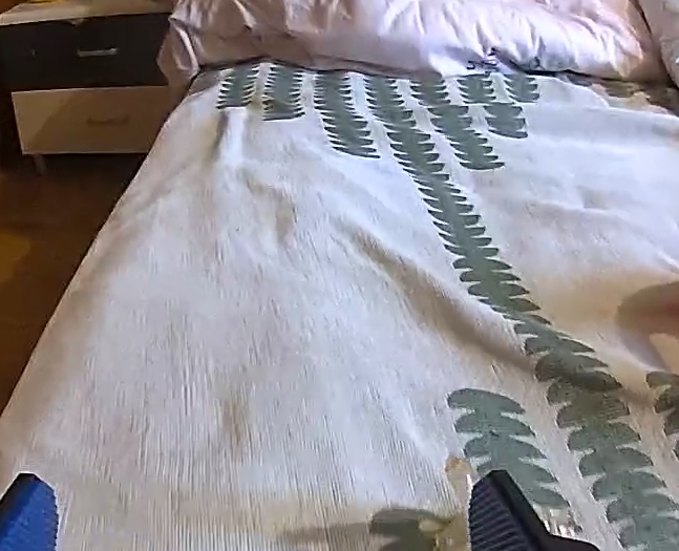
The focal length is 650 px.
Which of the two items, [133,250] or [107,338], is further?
[133,250]

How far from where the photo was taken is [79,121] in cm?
140.5

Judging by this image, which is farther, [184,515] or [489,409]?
[489,409]

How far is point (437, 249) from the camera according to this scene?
48.2 centimetres

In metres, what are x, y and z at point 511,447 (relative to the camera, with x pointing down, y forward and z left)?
(0.089, 0.328, -0.093)

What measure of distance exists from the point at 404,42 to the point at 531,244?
0.397 metres

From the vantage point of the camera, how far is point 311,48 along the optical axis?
825 mm

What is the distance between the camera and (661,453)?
1.060 feet

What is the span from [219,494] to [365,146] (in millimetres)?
423

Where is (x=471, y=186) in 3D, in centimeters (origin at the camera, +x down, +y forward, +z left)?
(-8.1, 58.0, -12.1)

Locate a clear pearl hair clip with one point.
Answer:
(443, 537)

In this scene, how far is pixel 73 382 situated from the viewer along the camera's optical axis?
35.2 centimetres

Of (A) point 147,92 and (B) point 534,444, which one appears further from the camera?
(A) point 147,92

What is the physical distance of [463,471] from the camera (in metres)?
0.309

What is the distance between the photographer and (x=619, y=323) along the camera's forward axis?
0.410 m

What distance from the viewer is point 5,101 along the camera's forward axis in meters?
1.424

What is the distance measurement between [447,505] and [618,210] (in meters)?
0.366

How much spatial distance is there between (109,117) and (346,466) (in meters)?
1.301
